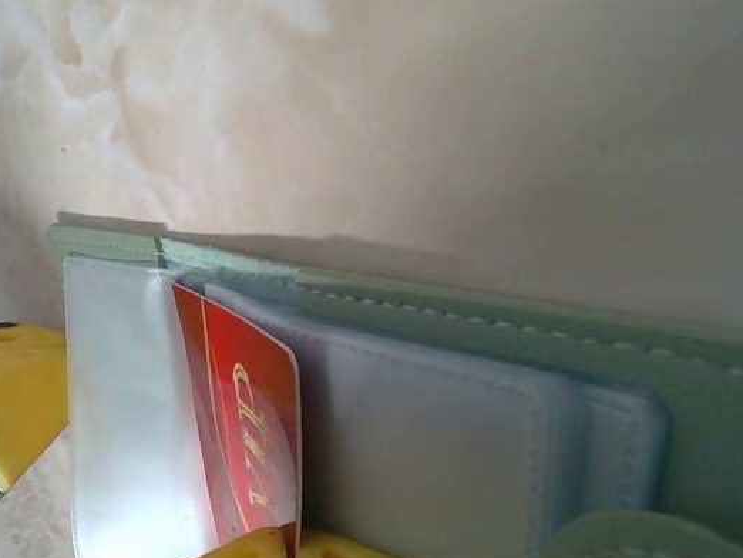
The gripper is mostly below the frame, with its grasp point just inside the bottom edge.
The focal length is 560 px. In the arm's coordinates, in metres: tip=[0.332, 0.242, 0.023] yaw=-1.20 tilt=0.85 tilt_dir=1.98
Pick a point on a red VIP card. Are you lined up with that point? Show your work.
Red VIP card: pixel (242, 370)
Where the gripper would land if it went straight down: (340, 523)
Offset right in the image ~ -0.016 m
Offset up in the image ~ 0.028 m
Image right, in the arm's axes = (cos(yaw), sin(yaw)) = (cos(-1.20), sin(-1.20)) = (0.362, -0.932)
Image up, in the arm's axes = (-sin(yaw), cos(yaw)) = (0.932, 0.362)
Move = offset right * image right + offset up * image up = -0.016 * (0.362, -0.932) + 0.028 * (0.932, 0.362) = (0.020, 0.025) m
Goal = tip + move = (0.332, 0.242) + (0.020, 0.025) = (0.352, 0.267) m
Distance to move = sqrt(0.020**2 + 0.025**2) = 0.032 m
Lined up (within 0.02 m)? 0.032 >= 0.02, so no
